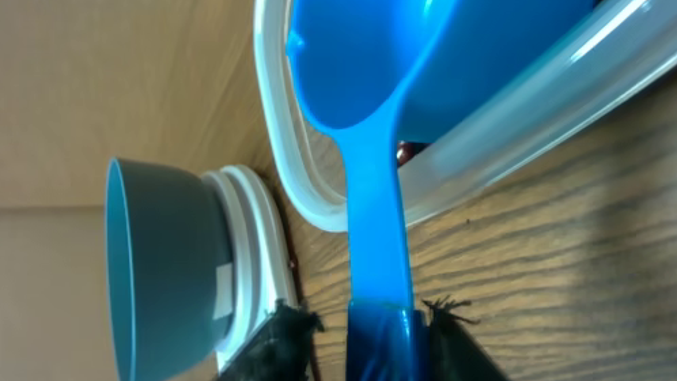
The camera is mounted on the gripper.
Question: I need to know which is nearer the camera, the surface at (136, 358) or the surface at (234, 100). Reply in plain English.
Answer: Checking the surface at (136, 358) against the surface at (234, 100), the one with less depth is the surface at (136, 358).

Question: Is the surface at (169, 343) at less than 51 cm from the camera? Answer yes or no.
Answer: yes

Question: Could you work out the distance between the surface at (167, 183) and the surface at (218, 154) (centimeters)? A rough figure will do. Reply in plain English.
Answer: The distance from the surface at (167, 183) to the surface at (218, 154) is 16 cm.

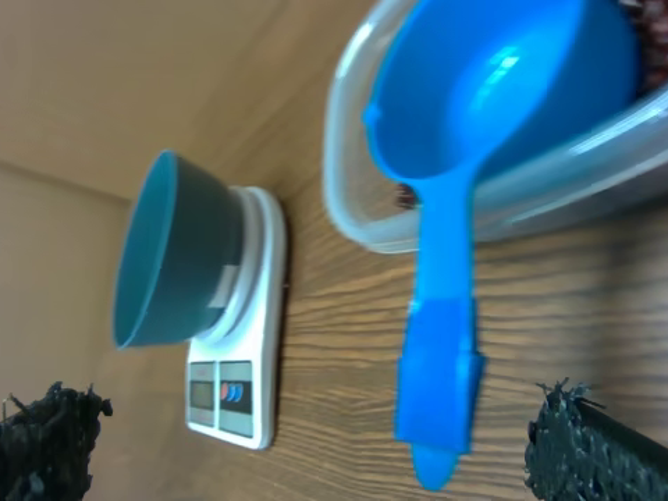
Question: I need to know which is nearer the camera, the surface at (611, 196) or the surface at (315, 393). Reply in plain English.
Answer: Checking the surface at (611, 196) against the surface at (315, 393), the one with less depth is the surface at (611, 196).

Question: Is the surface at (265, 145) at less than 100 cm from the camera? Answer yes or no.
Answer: yes

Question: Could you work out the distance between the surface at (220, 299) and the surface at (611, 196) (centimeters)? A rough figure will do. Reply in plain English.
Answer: The distance from the surface at (220, 299) to the surface at (611, 196) is 27 cm.

